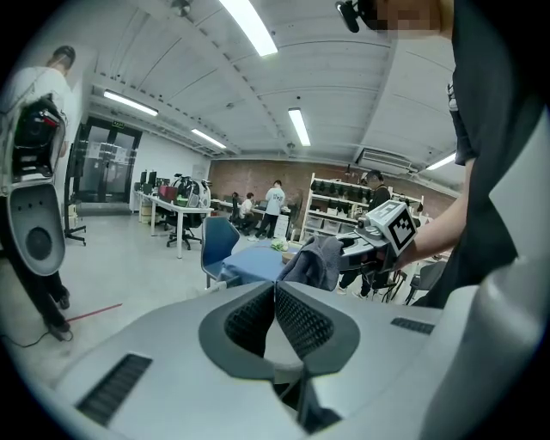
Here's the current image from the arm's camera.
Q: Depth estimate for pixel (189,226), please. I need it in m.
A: 2.079 m
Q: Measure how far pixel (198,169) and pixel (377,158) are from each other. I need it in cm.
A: 620.1 cm
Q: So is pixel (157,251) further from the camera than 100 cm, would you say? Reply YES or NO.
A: YES
